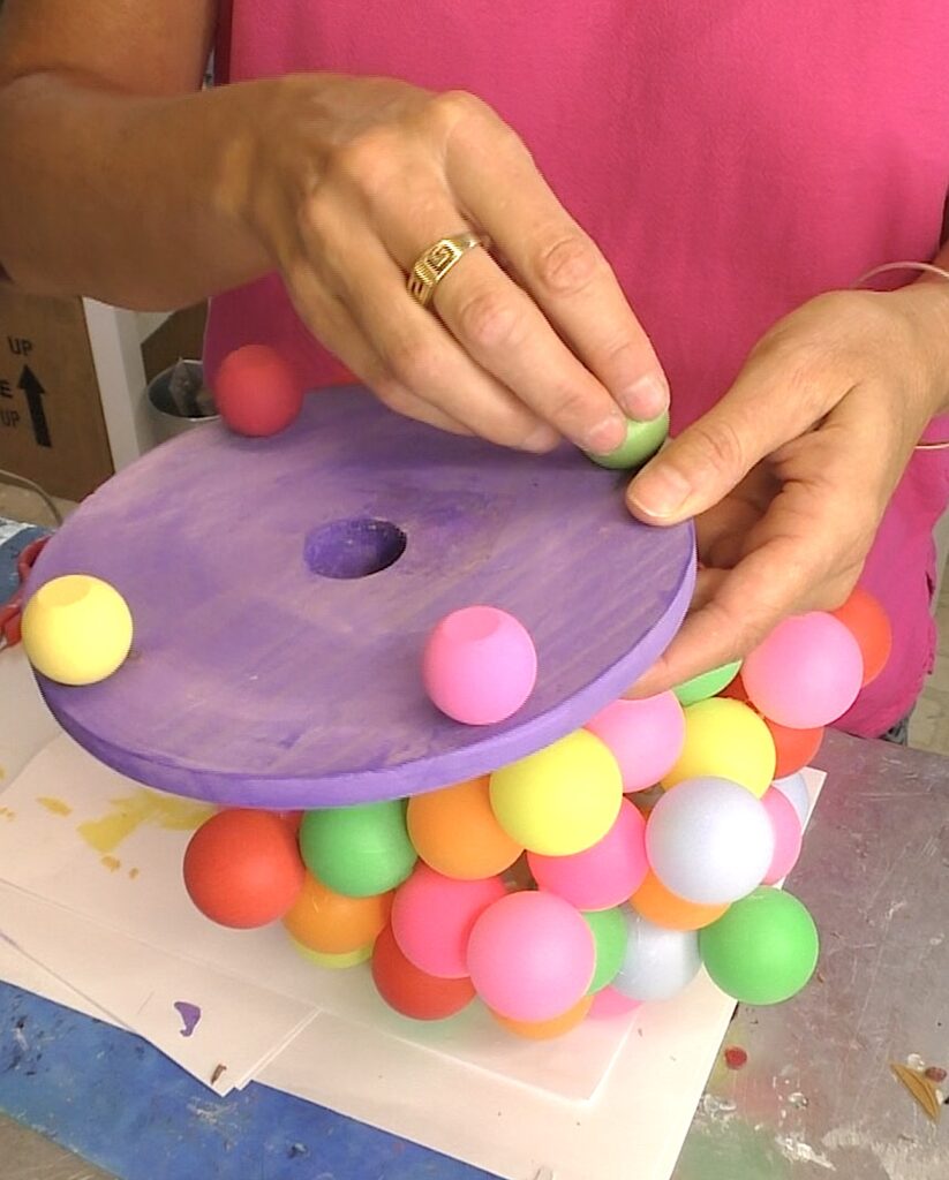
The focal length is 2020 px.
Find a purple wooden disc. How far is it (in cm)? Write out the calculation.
Location: (337, 635)
Opposite edges: (44, 682), (691, 559)
Span in pixels = √((691 − 44)² + (682 − 559)²) = 659 px
Real span ≈ 20.7 cm
Depth = focal length × real span ÷ span in pixels = 2020 × 20.7 ÷ 659 = 63.5 cm
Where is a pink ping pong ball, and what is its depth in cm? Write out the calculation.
Location: (532, 955)
Opposite edges: (518, 1020), (543, 892)
Span in pixels = √((543 − 518)² + (1020 − 892)²) = 130 px
Real span ≈ 4.1 cm
Depth = focal length × real span ÷ span in pixels = 2020 × 4.1 ÷ 130 = 63.7 cm
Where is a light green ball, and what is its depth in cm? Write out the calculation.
Location: (761, 947)
Opposite edges: (714, 981), (808, 914)
Span in pixels = √((808 − 714)² + (981 − 914)²) = 115 px
Real span ≈ 3.8 cm
Depth = focal length × real span ÷ span in pixels = 2020 × 3.8 ÷ 115 = 66.7 cm
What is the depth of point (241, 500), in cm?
69.1
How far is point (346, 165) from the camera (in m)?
0.618
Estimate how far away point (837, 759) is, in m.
0.816
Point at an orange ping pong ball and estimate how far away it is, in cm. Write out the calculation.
Location: (460, 831)
Opposite edges: (412, 796), (510, 865)
Span in pixels = √((510 − 412)² + (865 − 796)²) = 120 px
Real span ≈ 3.8 cm
Depth = focal length × real span ÷ span in pixels = 2020 × 3.8 ÷ 120 = 64.0 cm
